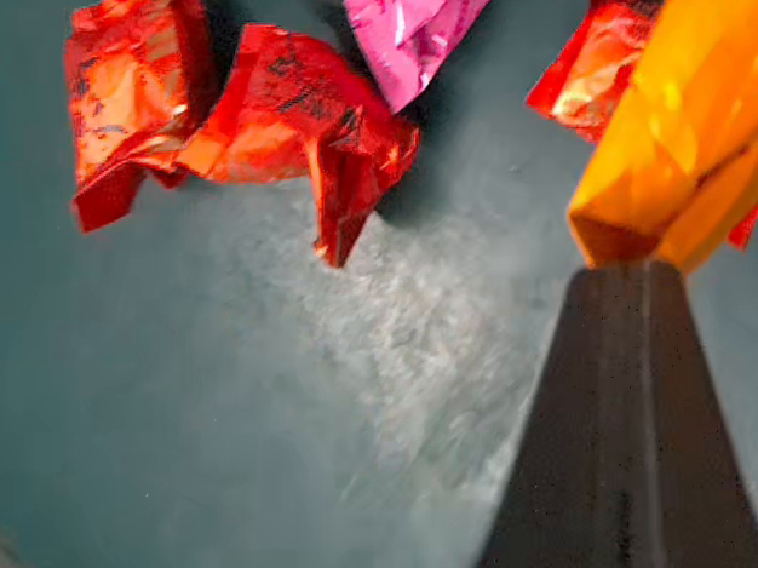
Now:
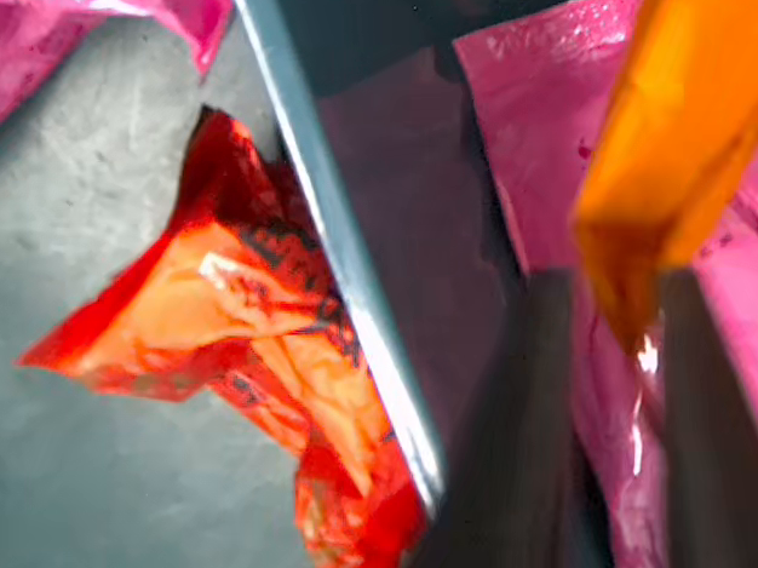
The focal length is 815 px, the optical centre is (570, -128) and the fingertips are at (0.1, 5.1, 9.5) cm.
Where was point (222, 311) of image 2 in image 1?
[625, 45]
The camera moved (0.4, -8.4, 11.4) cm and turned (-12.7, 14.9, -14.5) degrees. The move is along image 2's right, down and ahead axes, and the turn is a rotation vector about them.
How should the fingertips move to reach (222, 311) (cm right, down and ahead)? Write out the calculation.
In image 1: (625, 45)
Lens distortion: small
Without the rotation = (625, 45) rotated by (12.7, -14.9, 14.5) degrees = (391, -154)
Disparity in y = -154 - 311 = -465 px
Pixels from centre = -154 - (-128) = -26 px
Depth = (focal length * move down - pixels from centre * move ahead) / disparity = (815 * (-8.4) - (-26) * 11.4) / (-465) = (-6846 - (-296.4)) / (-465) = -6549.6 / (-465) = 14.1 cm
Right of the camera ≈ -6.1 cm
Down from the camera ≈ 7.1 cm
Offset = (right, down, depth) - fingertips = (-6.1, 7.1, 14.1) - (0.1, 5.1, 9.5) = (-6.2, 2.0, 4.6) cm
Is that point where the fingertips would close? no
